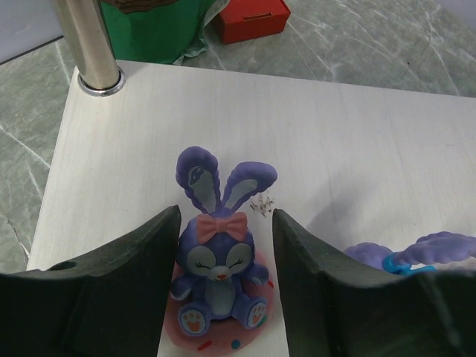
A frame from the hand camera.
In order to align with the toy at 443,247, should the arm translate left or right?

Right.

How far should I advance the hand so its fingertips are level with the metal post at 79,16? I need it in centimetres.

8.0cm.

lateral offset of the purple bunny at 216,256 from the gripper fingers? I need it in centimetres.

0.2cm left.

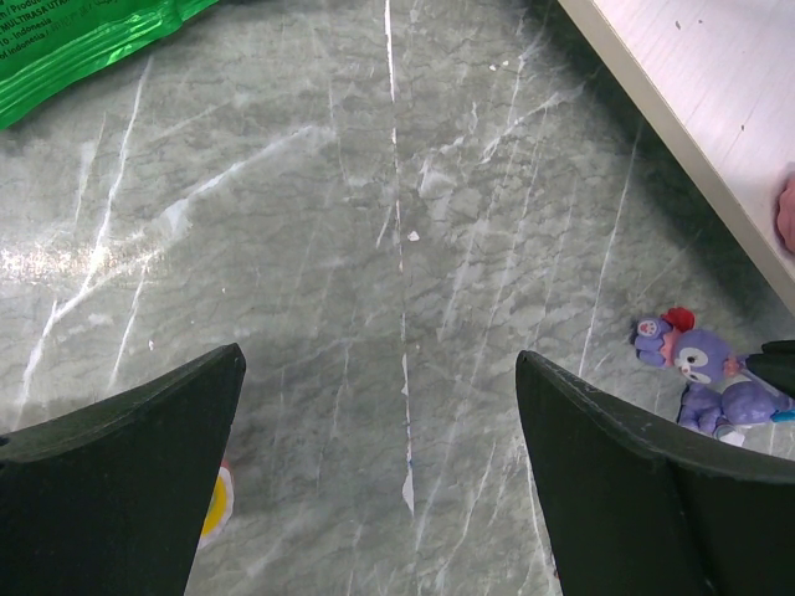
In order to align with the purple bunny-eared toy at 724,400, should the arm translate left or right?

Right.

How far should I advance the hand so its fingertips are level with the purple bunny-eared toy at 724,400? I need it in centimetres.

7.7cm.

